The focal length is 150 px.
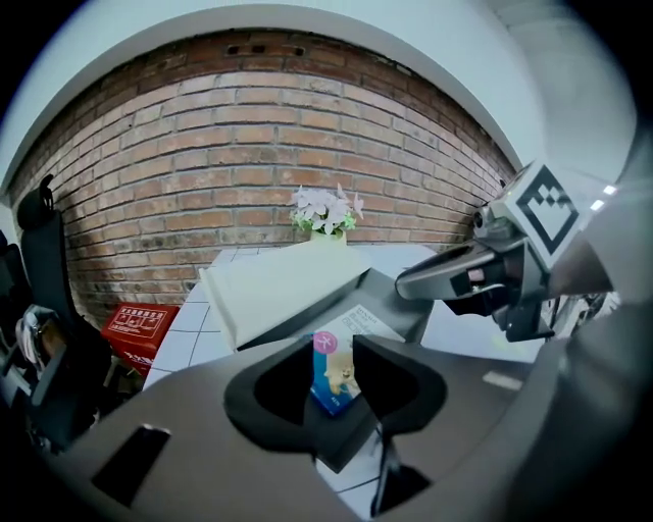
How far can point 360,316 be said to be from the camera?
8.46 inches

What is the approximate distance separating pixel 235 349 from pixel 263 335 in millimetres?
38

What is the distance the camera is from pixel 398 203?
0.541m

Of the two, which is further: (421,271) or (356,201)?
(356,201)

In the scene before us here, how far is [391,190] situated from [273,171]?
0.401m

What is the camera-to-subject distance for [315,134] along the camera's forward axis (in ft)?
1.211

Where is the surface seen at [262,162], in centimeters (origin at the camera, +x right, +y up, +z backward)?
(-18.3, 27.3, -36.7)

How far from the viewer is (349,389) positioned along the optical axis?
0.412ft

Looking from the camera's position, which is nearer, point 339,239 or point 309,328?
point 309,328

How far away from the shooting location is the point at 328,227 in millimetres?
340

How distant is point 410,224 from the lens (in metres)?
0.602

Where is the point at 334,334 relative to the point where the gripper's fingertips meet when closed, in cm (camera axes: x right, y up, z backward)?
(-0.1, -4.0, -7.2)

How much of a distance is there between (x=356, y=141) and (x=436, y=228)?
0.552 metres

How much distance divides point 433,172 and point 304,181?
0.537m

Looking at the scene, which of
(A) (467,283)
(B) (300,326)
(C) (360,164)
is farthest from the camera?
(C) (360,164)

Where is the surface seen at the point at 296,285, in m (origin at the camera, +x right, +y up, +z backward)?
(-0.042, -0.034, -0.198)

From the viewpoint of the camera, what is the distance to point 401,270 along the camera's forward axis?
0.413m

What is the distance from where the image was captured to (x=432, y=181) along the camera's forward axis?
1.773ft

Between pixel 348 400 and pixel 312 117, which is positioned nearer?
pixel 348 400

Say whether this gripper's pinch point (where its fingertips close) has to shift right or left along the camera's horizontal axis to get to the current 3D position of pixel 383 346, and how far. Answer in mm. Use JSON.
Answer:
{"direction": "right", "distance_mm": 22}

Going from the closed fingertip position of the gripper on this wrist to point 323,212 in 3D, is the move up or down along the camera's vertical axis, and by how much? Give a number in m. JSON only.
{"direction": "up", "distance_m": 0.160}

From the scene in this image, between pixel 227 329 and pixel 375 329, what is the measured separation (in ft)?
0.584

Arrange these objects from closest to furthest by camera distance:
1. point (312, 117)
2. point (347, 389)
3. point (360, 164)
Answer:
point (347, 389)
point (312, 117)
point (360, 164)

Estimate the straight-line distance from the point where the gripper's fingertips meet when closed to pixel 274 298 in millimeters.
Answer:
95

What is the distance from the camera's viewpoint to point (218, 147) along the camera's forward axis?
0.310 metres

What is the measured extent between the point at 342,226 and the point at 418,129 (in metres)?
0.511

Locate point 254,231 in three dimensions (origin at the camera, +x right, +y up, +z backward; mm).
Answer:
(-229, 88, -446)
